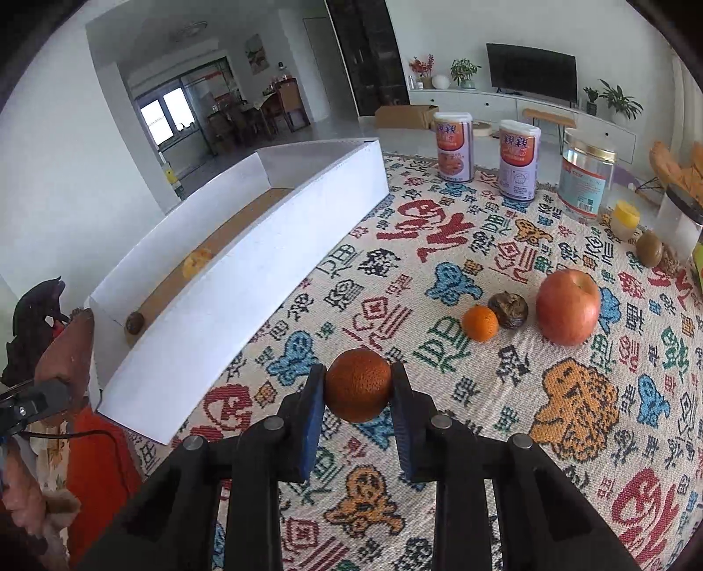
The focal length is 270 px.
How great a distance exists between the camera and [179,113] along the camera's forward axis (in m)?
3.464

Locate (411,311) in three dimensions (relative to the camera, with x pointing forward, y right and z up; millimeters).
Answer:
(264, 55, -9)

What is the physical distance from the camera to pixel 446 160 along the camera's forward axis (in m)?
0.390

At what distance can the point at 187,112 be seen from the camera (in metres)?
3.551

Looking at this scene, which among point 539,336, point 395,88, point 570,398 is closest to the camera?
point 570,398

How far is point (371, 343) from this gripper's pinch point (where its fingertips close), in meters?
0.124

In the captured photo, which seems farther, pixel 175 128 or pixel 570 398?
pixel 175 128

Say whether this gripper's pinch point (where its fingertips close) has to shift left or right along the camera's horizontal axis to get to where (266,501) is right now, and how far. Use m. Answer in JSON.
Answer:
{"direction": "left", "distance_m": 0.021}

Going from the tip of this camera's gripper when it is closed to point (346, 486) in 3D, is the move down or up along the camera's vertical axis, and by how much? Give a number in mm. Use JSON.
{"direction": "down", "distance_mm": 103}

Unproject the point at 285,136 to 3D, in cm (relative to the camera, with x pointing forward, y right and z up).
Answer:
(345.6, -105.8, 252.0)

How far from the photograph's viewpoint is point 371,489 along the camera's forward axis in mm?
166

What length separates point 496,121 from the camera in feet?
6.202

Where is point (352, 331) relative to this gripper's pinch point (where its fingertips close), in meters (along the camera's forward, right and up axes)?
(0.136, -0.004, 0.008)

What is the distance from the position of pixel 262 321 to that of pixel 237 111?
493.6 cm

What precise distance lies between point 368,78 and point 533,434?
141.58 inches

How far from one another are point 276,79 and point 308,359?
15.738 ft

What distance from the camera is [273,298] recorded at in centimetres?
30.1

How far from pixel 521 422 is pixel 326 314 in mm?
217

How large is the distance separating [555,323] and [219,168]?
424.4cm

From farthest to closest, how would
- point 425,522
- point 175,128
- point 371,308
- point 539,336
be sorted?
point 175,128
point 371,308
point 539,336
point 425,522

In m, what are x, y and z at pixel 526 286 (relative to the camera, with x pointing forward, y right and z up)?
(0.246, 0.181, 0.017)

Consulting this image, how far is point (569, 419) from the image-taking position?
0.500 feet

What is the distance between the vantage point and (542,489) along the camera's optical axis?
4.5cm

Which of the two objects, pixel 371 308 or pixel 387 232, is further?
pixel 387 232

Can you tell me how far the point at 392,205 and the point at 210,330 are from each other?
0.312m

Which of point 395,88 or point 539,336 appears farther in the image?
point 395,88

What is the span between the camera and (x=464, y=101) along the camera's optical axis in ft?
6.413
